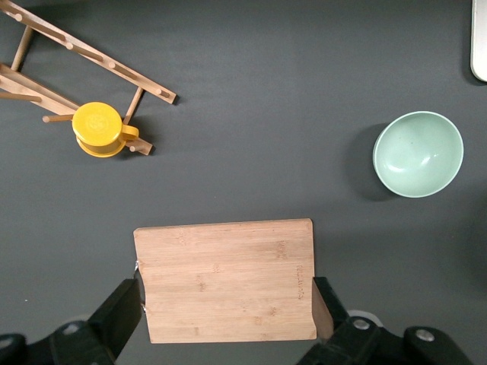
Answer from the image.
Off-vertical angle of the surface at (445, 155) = 34°
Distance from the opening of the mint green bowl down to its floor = 4.4 cm
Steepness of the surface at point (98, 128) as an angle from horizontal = 30°
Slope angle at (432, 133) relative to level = 51°
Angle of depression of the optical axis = 80°
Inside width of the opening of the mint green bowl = 12.4 cm
